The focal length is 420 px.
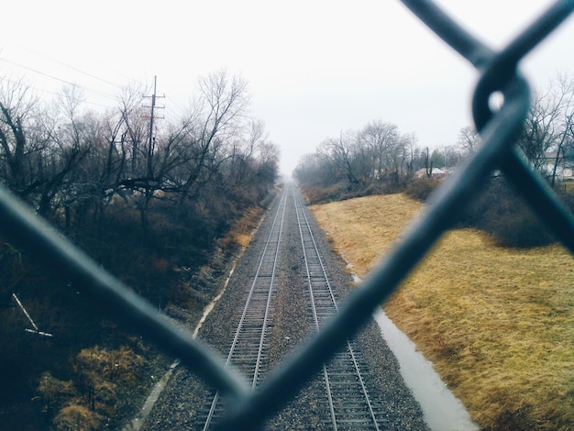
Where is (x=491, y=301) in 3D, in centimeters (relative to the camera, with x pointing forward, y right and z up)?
(1070, 526, -220)

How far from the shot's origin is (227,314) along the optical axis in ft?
35.8

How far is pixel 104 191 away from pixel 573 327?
12.3 m

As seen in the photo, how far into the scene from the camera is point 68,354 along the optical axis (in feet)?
24.8

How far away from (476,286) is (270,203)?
37070 mm

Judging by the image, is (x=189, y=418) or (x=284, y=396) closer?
(x=284, y=396)

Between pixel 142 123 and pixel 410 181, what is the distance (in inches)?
1096

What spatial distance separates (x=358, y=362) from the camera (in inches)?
326

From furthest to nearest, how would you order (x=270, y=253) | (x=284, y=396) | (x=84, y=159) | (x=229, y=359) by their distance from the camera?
(x=270, y=253), (x=84, y=159), (x=229, y=359), (x=284, y=396)

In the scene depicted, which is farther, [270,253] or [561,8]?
[270,253]

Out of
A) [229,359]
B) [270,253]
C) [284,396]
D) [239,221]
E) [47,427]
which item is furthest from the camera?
[239,221]

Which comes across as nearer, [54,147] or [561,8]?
[561,8]

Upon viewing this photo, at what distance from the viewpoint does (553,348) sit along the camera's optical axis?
7.91m

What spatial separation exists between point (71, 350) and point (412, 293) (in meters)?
8.65

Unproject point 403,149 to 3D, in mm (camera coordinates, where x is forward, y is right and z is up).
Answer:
(65875, 18473, 10359)

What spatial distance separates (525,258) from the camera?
14.9 meters

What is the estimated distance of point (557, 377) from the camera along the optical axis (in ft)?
22.3

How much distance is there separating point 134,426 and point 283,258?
37.8 feet

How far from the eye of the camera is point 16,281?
358 inches

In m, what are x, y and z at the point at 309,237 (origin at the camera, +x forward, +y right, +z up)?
(22.81, 1.23, -1.18)

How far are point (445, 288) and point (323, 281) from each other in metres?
3.82

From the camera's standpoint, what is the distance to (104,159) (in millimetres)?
14422

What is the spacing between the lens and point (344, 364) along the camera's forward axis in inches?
322
